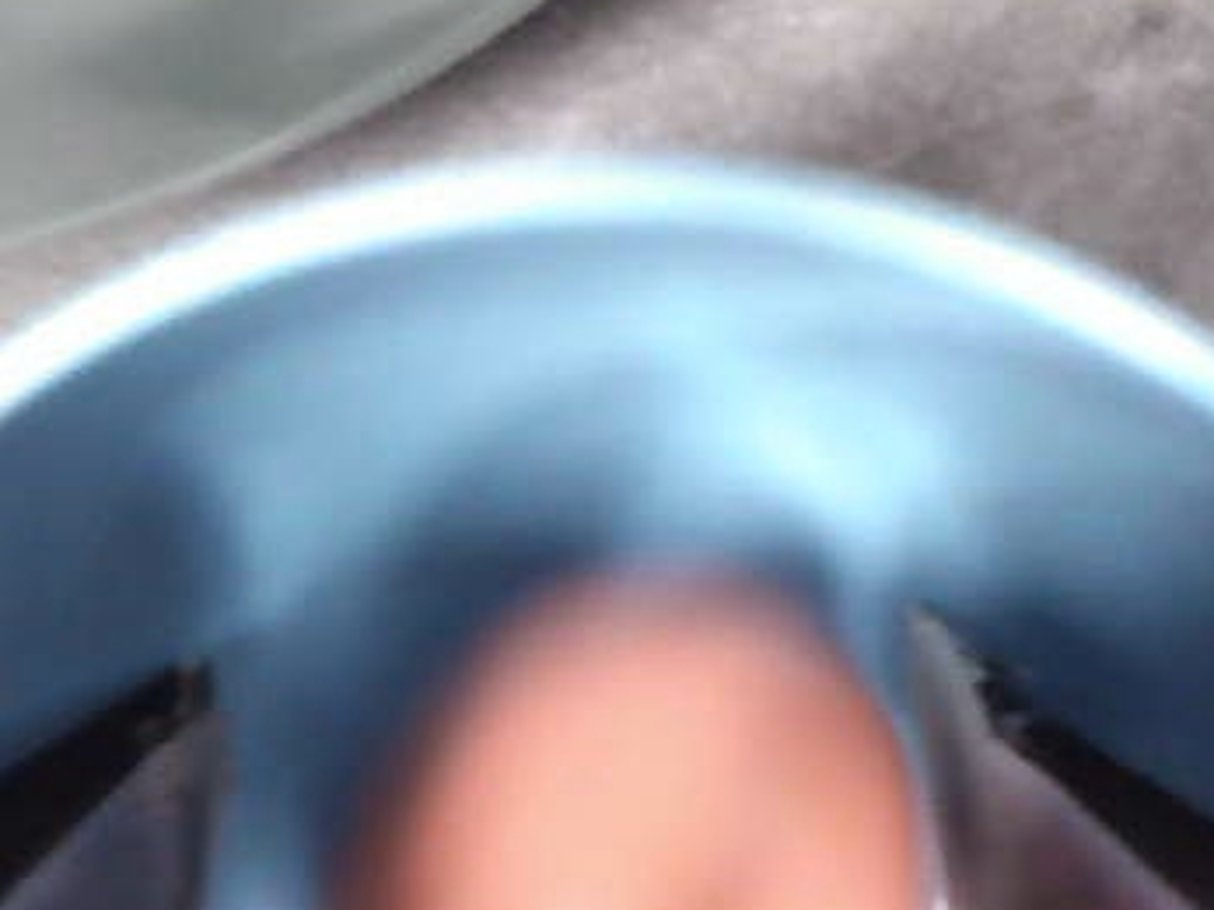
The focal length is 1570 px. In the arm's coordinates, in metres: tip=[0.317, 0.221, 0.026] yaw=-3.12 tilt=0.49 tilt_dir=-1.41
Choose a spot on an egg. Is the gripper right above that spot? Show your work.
Egg: at (610, 908)
Spot straight below the gripper: (583, 702)
Offset right in the image ≈ 0.003 m
Offset up in the image ≈ -0.012 m
Image right, in the arm's axes = (cos(yaw), sin(yaw)) = (cos(-3.12), sin(-3.12)) = (-1.000, -0.022)
Image up, in the arm's axes = (-sin(yaw), cos(yaw)) = (0.022, -1.000)
Move = offset right × image right + offset up × image up = 0.003 × (-1.000, -0.022) + (-0.012) × (0.022, -1.000) = (-0.003, 0.012) m
Goal = tip + move = (0.317, 0.221) + (-0.003, 0.012) = (0.314, 0.233) m
Distance to move = √((-0.003)² + 0.012²) = 0.012 m
Lined up (within 0.02 m)? 0.012 < 0.02, so yes
